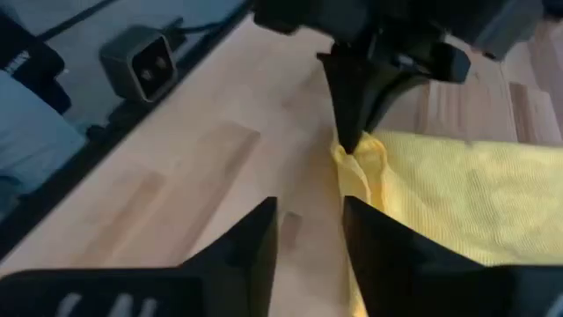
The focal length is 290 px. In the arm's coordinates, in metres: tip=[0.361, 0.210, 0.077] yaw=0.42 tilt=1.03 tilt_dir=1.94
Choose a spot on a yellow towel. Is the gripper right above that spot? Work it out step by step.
Yellow towel: pixel (473, 194)
Going straight down, the gripper lands at: (287, 274)
Error right in the picture ≈ 0.150 m
Error up in the picture ≈ 0.066 m
Picture right, in the arm's axes = (cos(yaw), sin(yaw)) = (cos(0.42), sin(0.42)) = (0.913, 0.408)
Picture up, in the arm's axes = (-sin(yaw), cos(yaw)) = (-0.408, 0.913)
Move = error right · picture right + error up · picture up = 0.150 · (0.913, 0.408) + 0.066 · (-0.408, 0.913) = (0.110, 0.121) m
Goal = tip + move = (0.361, 0.210) + (0.110, 0.121) = (0.471, 0.331) m
Distance to move = √(0.110² + 0.121²) = 0.164 m
Lined up (within 0.02 m)? 0.164 ≥ 0.02, so no
